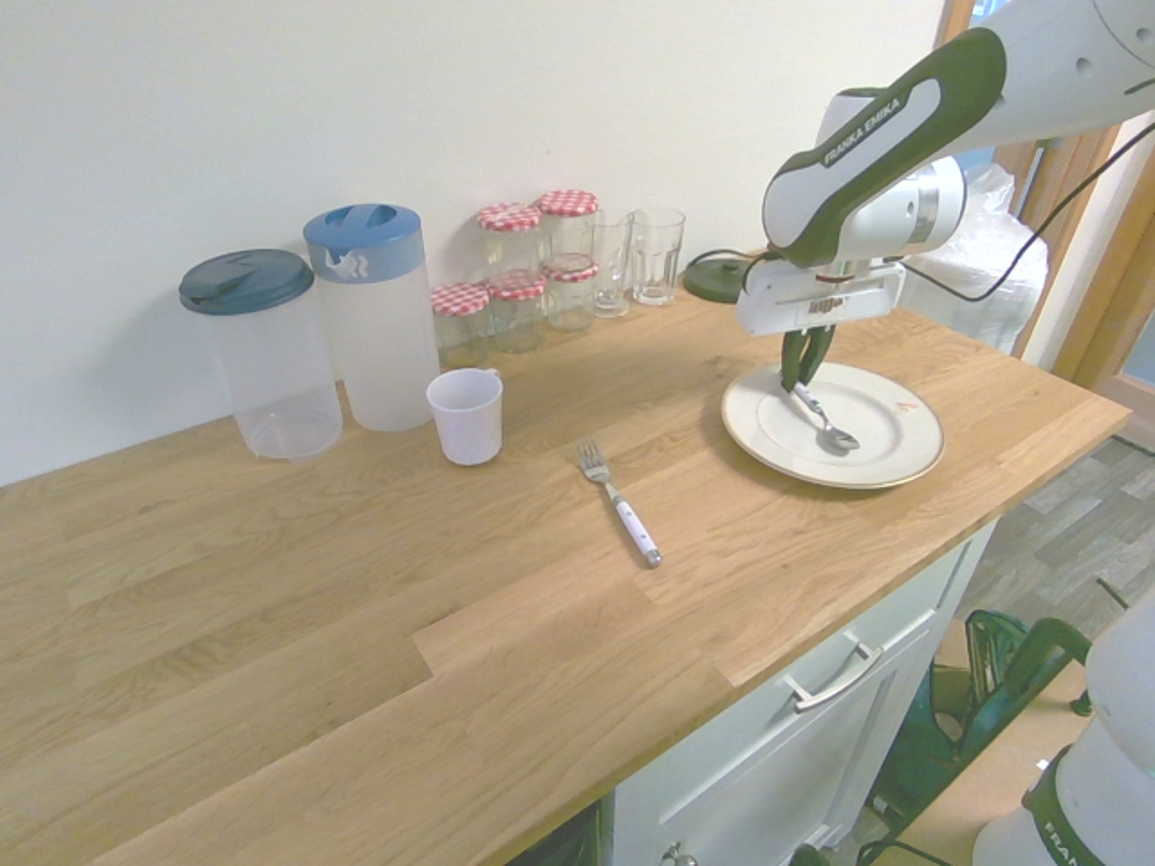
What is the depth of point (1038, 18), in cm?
42.0
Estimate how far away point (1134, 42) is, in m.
0.389
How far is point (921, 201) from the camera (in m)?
0.603
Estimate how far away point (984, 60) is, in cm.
43.7
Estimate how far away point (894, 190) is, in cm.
59.9
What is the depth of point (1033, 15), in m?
0.422
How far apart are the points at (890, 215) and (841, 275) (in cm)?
14.4
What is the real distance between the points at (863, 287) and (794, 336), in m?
0.091
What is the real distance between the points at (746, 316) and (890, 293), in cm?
18.2
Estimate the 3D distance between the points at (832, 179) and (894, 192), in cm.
7.6
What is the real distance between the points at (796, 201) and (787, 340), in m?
0.268
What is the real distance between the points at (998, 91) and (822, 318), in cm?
37.7
